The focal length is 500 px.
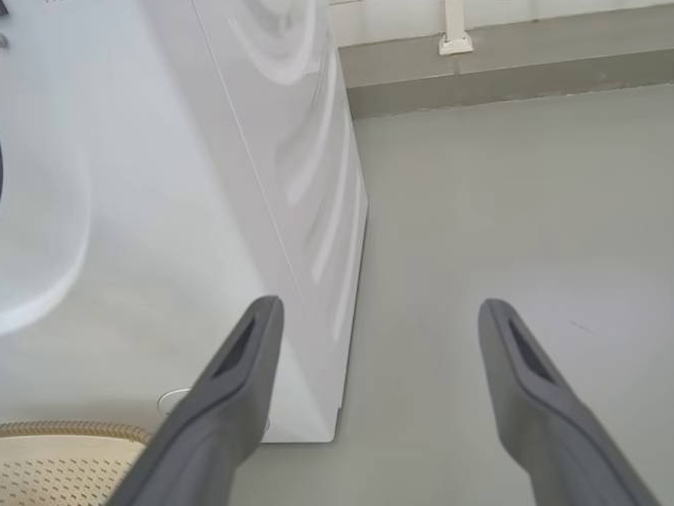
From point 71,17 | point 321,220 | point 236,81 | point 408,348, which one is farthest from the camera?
point 408,348

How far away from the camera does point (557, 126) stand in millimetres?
853

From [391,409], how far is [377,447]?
4.3 cm

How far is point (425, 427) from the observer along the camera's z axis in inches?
19.99

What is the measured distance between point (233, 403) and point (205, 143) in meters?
0.229

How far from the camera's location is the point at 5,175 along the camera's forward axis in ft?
1.090

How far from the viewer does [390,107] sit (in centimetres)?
97.1

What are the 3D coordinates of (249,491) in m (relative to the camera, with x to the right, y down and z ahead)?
(-0.087, 0.239, 0.507)

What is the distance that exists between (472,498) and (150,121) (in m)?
0.408

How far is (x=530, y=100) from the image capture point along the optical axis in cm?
92.9

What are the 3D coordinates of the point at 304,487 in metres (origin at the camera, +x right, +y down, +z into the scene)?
(-0.031, 0.231, 0.495)

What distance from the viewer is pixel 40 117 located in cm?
29.4

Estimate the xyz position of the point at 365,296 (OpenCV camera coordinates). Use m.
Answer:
(0.039, 0.059, 0.659)

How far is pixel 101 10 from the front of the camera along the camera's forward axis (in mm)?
230

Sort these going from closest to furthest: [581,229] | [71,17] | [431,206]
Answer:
[71,17] → [581,229] → [431,206]

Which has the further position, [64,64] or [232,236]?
[232,236]

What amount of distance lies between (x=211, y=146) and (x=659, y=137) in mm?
770

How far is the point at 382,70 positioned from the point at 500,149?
31.2 cm

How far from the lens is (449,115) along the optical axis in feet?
3.203

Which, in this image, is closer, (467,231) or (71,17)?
(71,17)

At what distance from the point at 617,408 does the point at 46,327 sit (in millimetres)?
517

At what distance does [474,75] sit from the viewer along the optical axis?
0.910m

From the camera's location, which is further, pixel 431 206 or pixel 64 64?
pixel 431 206
